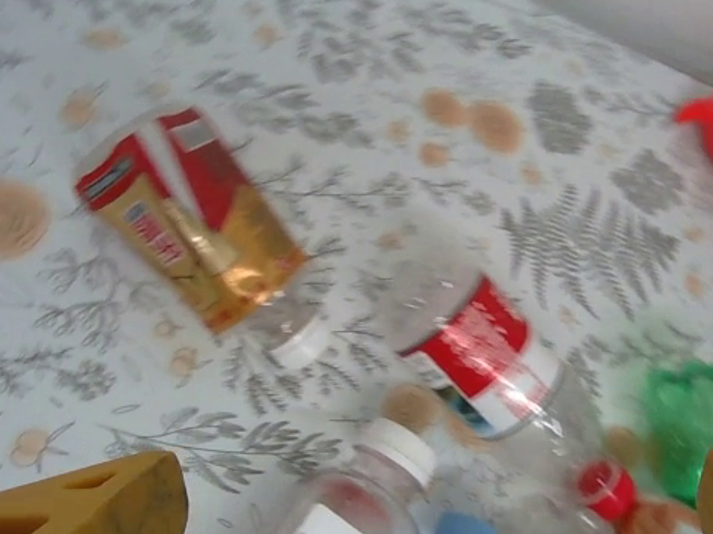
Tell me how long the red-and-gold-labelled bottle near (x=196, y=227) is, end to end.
13.1 centimetres.

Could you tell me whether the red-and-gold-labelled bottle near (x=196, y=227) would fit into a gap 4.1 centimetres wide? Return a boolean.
False

